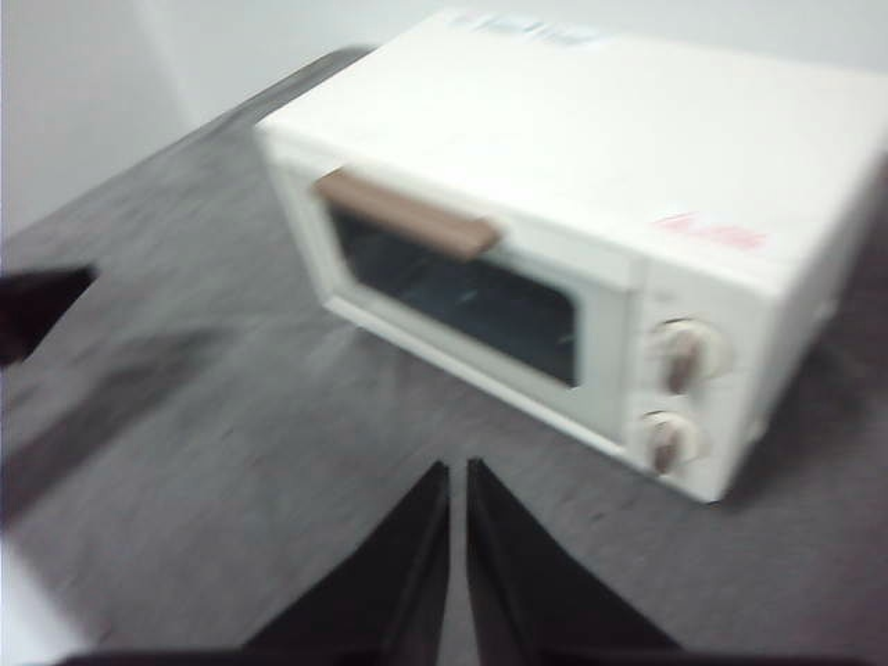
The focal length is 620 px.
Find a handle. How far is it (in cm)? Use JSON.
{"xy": [461, 236], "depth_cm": 34.5}
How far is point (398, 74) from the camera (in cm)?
46.5
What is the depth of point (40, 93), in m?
1.274
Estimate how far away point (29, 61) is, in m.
1.234
